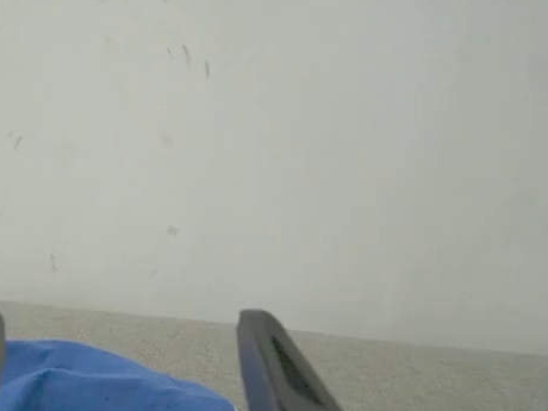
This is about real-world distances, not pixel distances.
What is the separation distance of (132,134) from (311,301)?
243 mm

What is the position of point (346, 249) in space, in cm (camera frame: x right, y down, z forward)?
(6.6, 4.3, 59.3)

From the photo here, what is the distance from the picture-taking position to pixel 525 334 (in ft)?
2.051

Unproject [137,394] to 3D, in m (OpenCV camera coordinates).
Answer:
(-0.064, 0.091, 0.273)

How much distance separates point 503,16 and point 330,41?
0.431 ft

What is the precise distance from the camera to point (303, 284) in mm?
605

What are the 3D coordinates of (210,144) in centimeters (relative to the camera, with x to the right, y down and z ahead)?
(-5.9, -5.6, 55.8)

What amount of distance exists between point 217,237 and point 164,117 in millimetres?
129

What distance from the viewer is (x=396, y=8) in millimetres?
525

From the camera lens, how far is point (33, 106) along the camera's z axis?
0.541m

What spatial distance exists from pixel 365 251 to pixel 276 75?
18.6 centimetres

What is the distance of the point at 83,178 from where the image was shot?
56.5 centimetres

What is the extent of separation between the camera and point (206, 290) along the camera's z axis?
60.7 centimetres

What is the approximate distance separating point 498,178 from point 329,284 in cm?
17.2

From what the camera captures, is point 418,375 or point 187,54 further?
point 187,54

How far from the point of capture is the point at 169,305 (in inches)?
24.12

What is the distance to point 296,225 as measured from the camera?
585 mm

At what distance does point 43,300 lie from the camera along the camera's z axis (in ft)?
2.001

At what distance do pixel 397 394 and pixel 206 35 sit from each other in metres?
0.327

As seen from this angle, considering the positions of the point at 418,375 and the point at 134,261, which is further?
the point at 134,261
